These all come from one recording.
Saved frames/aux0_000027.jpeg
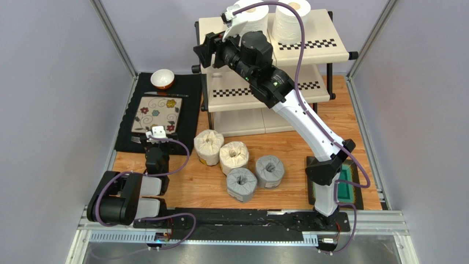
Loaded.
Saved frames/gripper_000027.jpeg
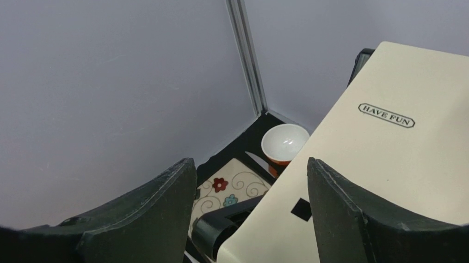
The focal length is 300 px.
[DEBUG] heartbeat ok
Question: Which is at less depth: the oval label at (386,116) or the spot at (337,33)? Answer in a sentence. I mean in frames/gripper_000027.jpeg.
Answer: Between the spot at (337,33) and the oval label at (386,116), the nearer to the camera turns out to be the oval label at (386,116).

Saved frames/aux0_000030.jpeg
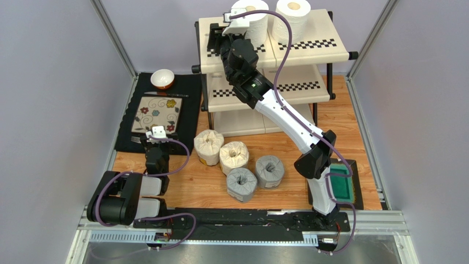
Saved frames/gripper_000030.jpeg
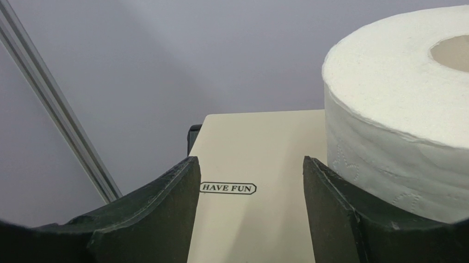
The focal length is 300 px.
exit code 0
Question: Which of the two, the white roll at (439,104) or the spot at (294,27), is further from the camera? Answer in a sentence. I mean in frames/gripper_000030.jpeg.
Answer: When the white roll at (439,104) and the spot at (294,27) are compared by camera distance, the farther is the spot at (294,27).

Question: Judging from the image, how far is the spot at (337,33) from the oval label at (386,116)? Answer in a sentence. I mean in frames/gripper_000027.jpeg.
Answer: The direct distance between the spot at (337,33) and the oval label at (386,116) works out to 365 millimeters.

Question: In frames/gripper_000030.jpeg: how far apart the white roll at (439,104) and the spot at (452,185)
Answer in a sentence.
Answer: distance from the white roll at (439,104) to the spot at (452,185) is roughly 22 millimeters

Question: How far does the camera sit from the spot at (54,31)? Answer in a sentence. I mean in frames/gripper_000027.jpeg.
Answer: Looking through the camera, the spot at (54,31) is about 505 millimeters away.

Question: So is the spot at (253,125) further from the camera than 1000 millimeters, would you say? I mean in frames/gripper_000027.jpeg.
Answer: no

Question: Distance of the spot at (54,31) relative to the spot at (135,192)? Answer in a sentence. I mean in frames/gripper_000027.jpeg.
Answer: The 3D distance between the spot at (135,192) and the spot at (54,31) comes to 518 millimeters.

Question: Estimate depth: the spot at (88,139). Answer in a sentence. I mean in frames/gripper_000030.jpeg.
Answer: The distance from the camera to the spot at (88,139) is 666 millimeters.

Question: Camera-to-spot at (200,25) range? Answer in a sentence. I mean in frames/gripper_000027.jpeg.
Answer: Relative to the camera, the spot at (200,25) sits at a depth of 662 millimeters.

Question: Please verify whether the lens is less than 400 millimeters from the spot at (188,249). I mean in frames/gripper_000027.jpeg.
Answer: no

